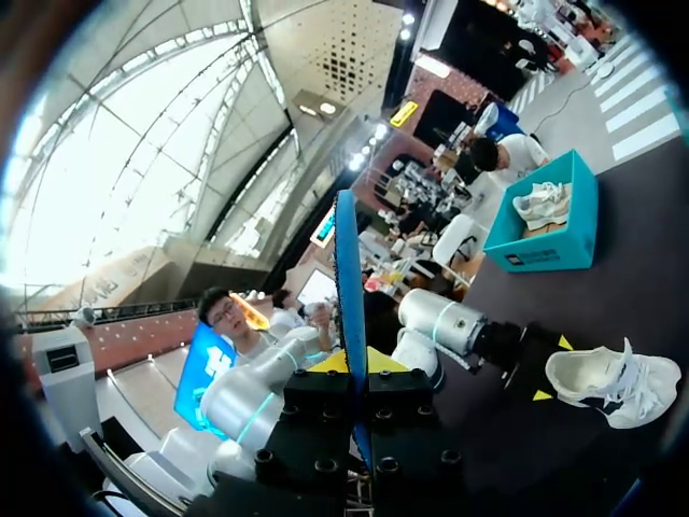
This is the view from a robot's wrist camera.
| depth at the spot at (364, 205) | 659 cm |
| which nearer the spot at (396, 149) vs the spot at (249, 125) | The spot at (249, 125) |
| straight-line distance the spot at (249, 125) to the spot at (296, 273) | 459 cm |
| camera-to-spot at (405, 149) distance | 577 cm |
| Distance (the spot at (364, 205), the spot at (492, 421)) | 658 cm |
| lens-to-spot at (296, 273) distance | 701 cm |
